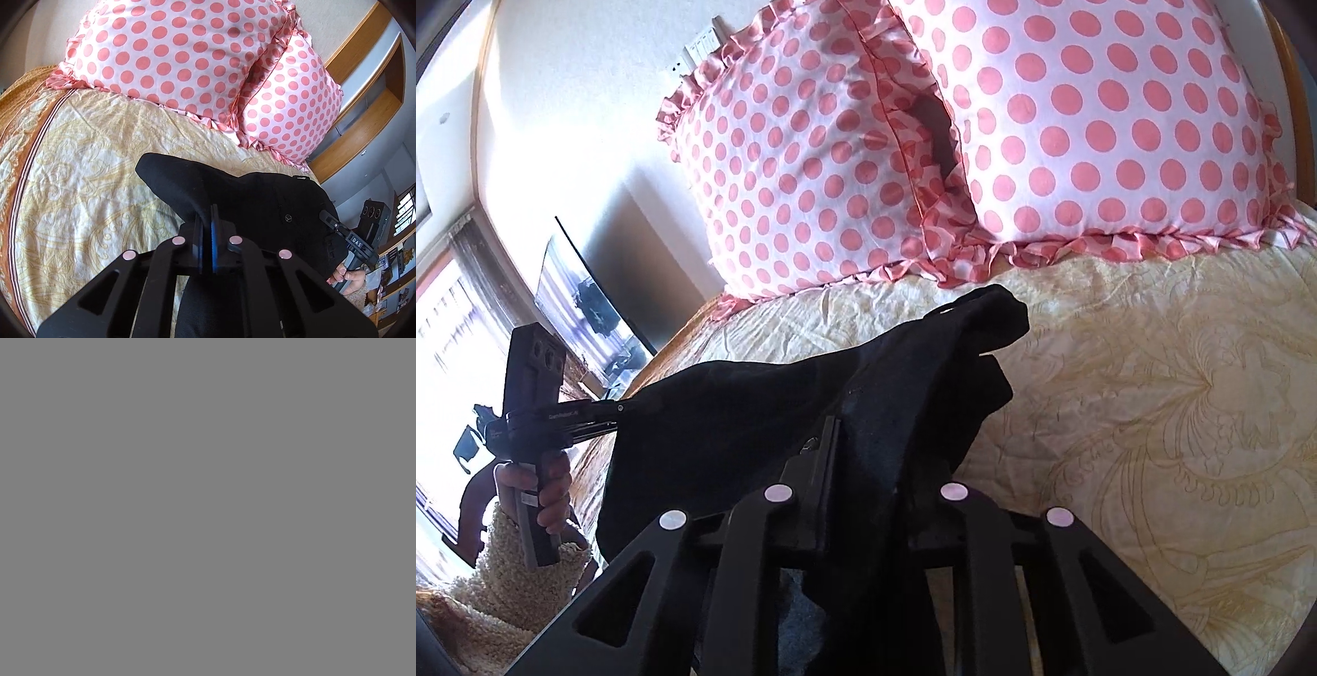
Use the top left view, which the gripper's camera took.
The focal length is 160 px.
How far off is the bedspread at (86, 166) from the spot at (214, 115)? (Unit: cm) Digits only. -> 29.5
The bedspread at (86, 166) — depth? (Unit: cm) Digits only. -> 16.3
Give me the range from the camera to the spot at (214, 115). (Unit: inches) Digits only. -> 14.4
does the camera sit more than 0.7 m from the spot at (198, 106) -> Nope.
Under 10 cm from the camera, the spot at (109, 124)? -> Nope.
